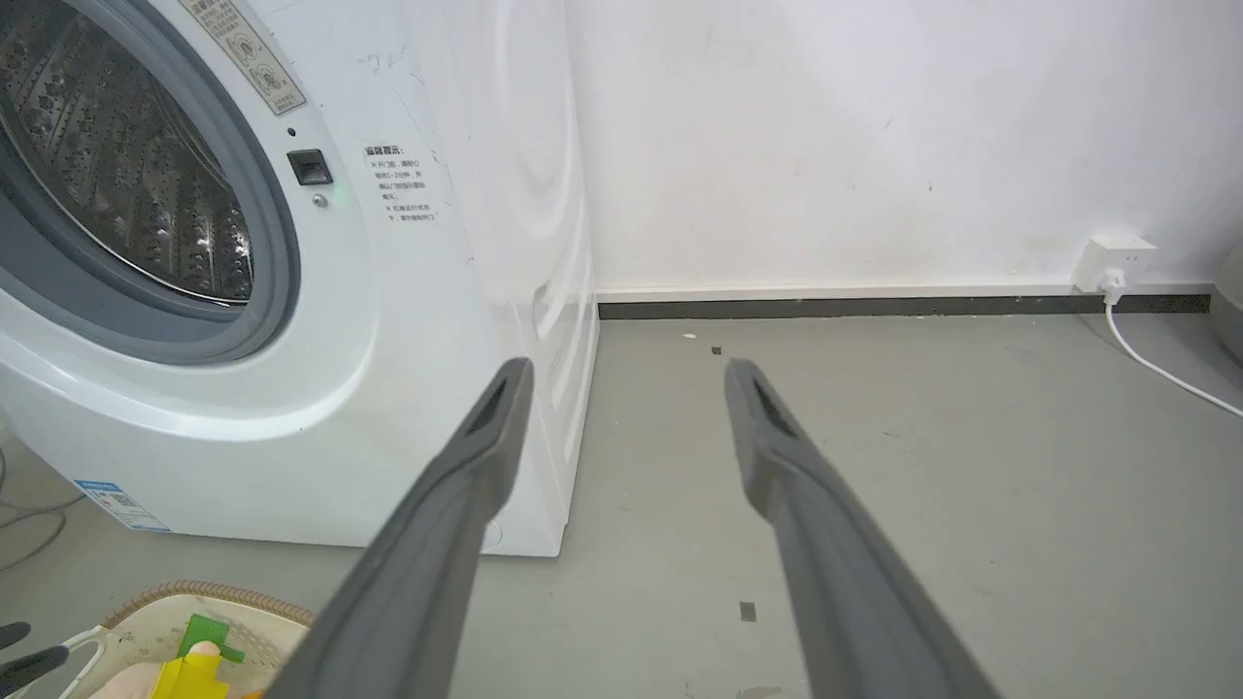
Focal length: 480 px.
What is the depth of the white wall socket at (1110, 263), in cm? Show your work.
True size ≈ 10.4 cm
Opposite edges: (1085, 249), (1137, 278)
Size in the image = √((1137 - 1085)² + (278 - 249)²) = 60 px
Depth = focal length × true size / size in the image = 480 × 10.4 / 60 = 83.2 cm
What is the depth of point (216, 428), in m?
0.468
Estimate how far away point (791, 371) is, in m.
0.819
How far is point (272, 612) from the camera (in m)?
0.407
